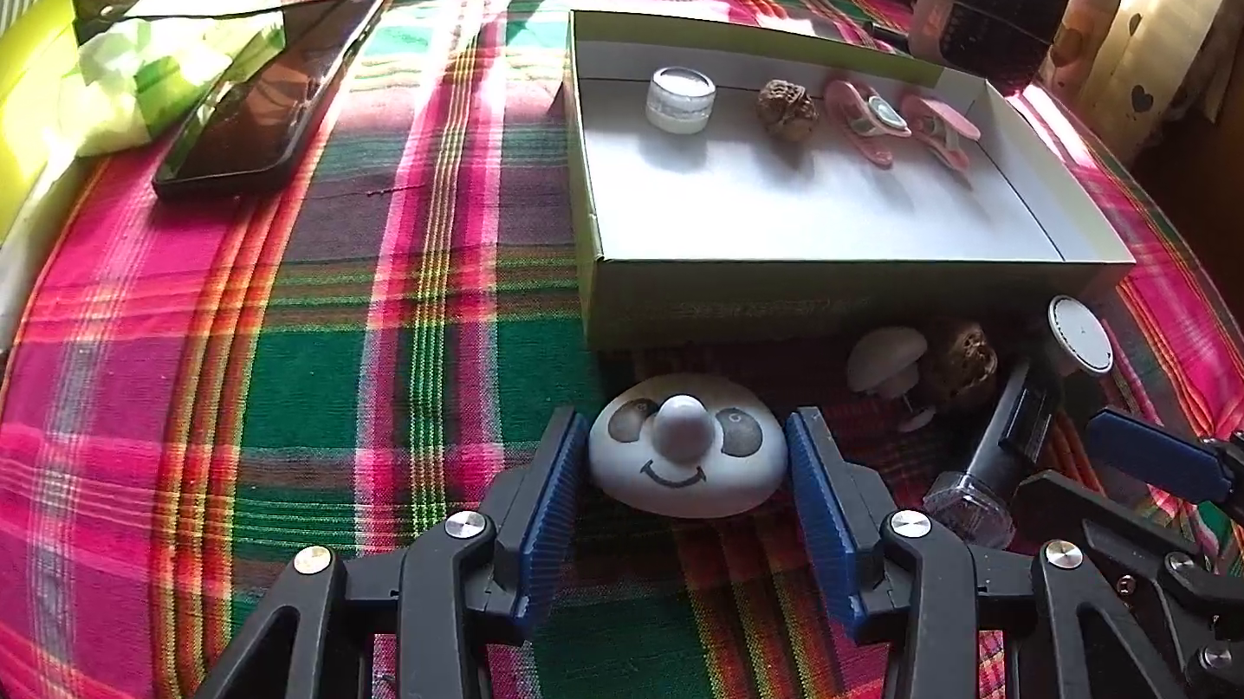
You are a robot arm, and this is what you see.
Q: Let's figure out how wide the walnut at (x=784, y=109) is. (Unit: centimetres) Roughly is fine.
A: 3 centimetres, roughly.
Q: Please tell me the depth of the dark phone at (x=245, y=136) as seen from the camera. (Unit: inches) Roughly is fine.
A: The depth is 7 inches.
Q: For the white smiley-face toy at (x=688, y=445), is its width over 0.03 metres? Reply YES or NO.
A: YES
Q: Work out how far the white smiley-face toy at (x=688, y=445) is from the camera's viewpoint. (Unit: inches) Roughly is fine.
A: It's roughly 4 inches from the lens.
